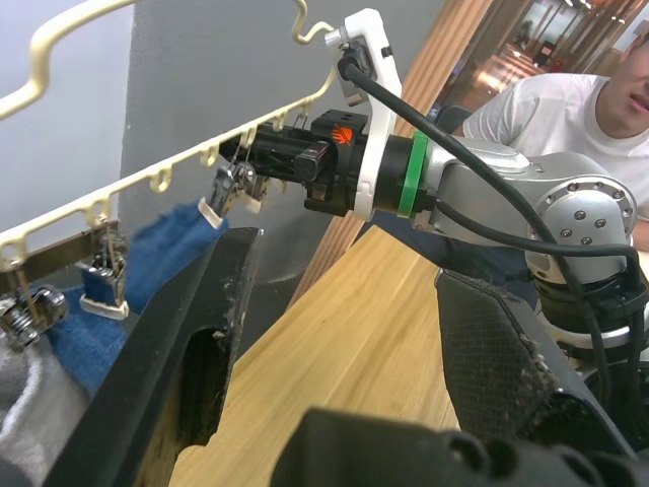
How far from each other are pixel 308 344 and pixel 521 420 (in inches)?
17.72

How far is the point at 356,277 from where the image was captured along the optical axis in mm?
627

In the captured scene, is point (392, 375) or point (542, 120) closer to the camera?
point (392, 375)

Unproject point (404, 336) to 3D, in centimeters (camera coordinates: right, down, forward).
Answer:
(10.9, 12.5, 53.5)

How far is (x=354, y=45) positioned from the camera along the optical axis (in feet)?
0.666

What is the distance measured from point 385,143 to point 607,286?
0.155m

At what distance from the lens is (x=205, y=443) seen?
0.233 feet

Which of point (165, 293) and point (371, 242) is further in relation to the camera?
point (371, 242)

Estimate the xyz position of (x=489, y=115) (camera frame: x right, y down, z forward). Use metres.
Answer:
(0.411, -0.316, 0.976)

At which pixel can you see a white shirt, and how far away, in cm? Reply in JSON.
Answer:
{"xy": [548, 101], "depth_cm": 90.9}

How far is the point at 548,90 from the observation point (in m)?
0.909

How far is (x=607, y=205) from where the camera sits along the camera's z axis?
0.205m

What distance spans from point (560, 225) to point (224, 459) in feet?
1.125

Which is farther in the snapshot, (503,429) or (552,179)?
(552,179)

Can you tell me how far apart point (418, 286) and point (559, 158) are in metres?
0.419

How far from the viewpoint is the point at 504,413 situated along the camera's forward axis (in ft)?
0.223

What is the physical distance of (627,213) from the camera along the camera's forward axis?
0.207 metres

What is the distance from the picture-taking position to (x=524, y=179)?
21.2 centimetres
